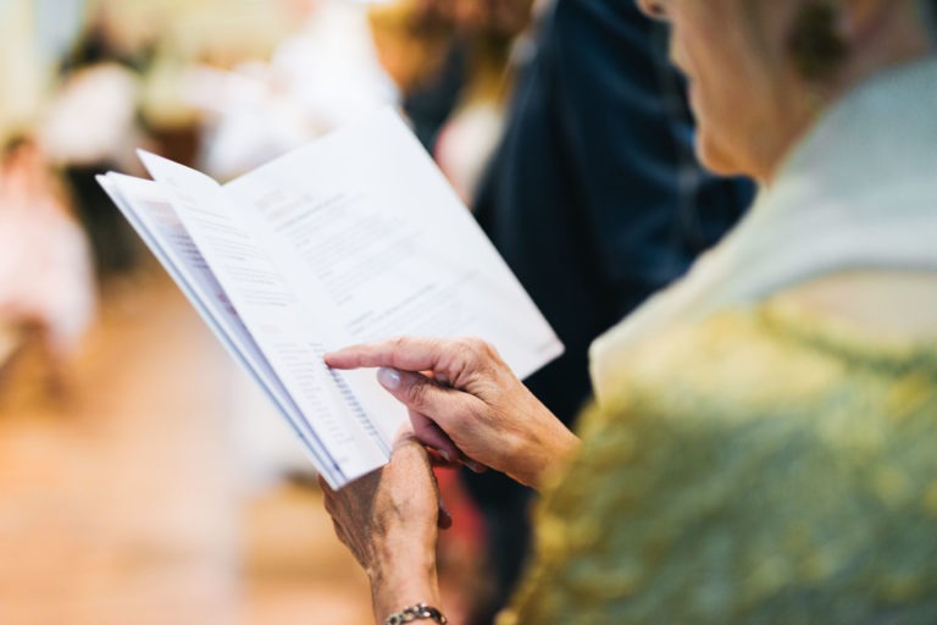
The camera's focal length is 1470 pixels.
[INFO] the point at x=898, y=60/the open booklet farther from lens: the open booklet
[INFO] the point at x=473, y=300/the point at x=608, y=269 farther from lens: the point at x=608, y=269
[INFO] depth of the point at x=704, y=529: 54.2 cm
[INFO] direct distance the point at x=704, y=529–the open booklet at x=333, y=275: 28.5 cm
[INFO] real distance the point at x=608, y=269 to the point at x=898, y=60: 46.7 cm
